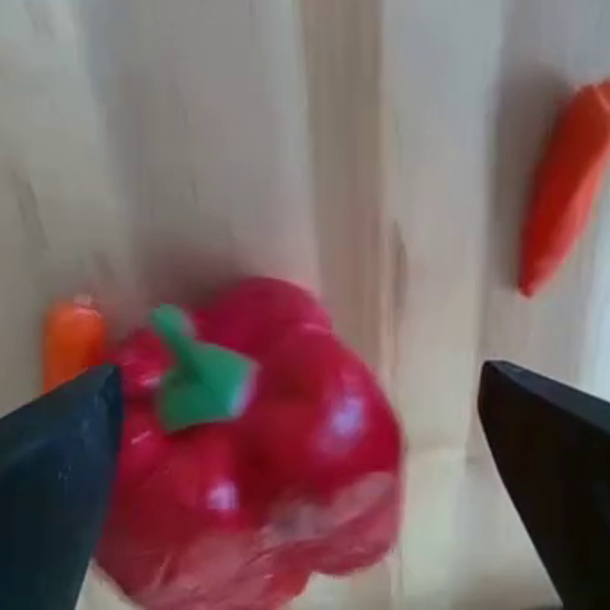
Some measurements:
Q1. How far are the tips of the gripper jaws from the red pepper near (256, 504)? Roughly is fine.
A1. Roughly 2cm.

